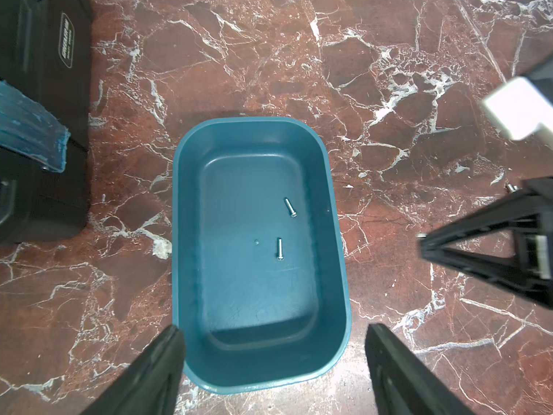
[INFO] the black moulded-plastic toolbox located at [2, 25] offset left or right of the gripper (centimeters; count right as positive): -21.7
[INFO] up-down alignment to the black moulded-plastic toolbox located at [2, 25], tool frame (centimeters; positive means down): -11.4
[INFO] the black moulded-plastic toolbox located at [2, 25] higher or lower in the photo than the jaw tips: higher
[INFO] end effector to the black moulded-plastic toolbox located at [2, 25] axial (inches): 6.6
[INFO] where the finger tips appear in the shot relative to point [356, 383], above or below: above
